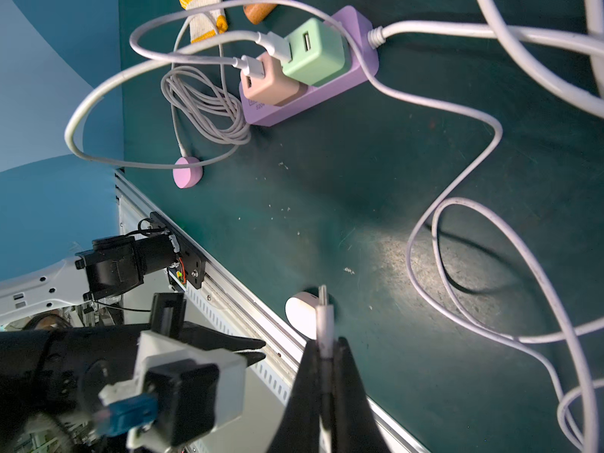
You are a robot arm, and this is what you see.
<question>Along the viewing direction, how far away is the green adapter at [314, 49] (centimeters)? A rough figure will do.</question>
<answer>18 cm.</answer>
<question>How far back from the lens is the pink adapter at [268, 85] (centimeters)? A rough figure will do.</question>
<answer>21 cm.</answer>
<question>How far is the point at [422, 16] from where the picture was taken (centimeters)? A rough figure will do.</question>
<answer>19 cm.</answer>
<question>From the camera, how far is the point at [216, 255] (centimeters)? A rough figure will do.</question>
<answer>46 cm.</answer>
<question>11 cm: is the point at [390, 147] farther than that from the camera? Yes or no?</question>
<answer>Yes.</answer>
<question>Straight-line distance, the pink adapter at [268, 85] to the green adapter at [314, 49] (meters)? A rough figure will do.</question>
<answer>0.05 m.</answer>
